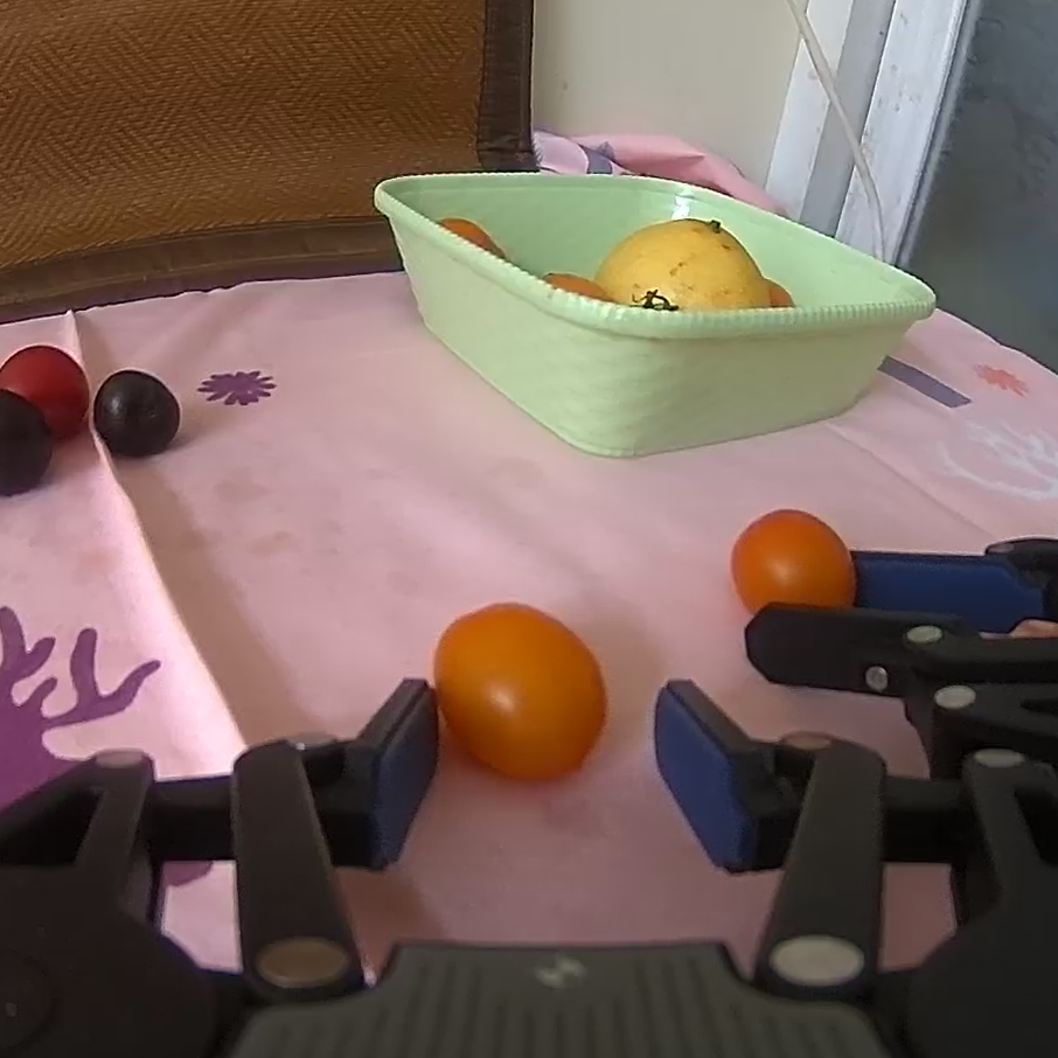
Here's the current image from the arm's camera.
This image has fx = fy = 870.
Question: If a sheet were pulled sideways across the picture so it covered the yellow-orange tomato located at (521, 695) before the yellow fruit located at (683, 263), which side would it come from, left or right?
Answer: Left.

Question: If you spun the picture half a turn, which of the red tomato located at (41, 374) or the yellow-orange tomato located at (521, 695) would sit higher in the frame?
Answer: The yellow-orange tomato.

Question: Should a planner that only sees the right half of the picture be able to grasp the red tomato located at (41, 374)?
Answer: No.

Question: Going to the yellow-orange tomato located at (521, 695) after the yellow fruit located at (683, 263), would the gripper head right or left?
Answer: Left.

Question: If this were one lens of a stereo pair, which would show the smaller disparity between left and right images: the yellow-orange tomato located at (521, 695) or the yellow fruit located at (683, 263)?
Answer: The yellow fruit.

